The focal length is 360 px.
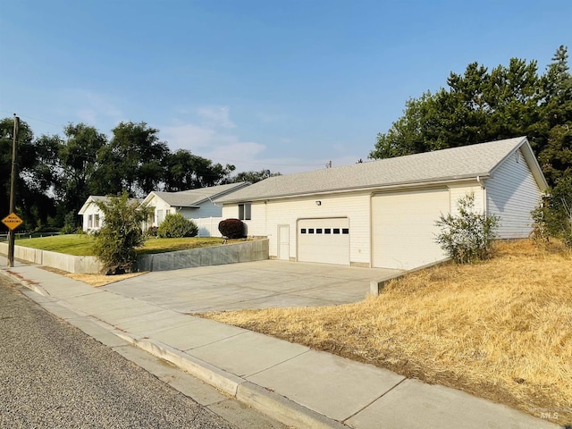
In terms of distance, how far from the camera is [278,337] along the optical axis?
5.91 metres

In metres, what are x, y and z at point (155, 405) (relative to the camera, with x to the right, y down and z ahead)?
(-1.40, 2.05, 3.89)

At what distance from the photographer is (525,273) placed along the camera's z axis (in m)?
8.69

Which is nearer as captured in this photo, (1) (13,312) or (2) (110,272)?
(1) (13,312)

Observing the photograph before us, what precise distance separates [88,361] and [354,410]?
393 cm

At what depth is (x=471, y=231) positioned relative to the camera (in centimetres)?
1152

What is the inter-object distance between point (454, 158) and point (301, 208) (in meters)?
7.83

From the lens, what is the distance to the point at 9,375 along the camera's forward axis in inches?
183

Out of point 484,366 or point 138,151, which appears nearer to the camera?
point 484,366

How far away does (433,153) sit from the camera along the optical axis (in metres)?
19.4

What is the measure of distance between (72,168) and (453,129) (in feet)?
188

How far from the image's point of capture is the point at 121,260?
15086mm

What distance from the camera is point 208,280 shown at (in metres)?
13.2

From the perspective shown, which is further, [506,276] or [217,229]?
[217,229]

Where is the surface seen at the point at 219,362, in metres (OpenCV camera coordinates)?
(-0.91, 2.02, 4.95)

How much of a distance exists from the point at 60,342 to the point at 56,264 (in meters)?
14.1

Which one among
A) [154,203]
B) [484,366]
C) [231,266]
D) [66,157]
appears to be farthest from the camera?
[66,157]

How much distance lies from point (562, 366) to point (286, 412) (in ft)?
10.2

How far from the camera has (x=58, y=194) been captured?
59.7 m

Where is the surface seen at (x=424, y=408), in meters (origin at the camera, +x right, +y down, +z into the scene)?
(1.35, 1.89, 3.51)

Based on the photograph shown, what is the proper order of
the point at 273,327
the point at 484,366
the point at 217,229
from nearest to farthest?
the point at 484,366, the point at 273,327, the point at 217,229

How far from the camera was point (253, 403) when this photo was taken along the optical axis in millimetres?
3938

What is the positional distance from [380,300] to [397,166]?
1216cm
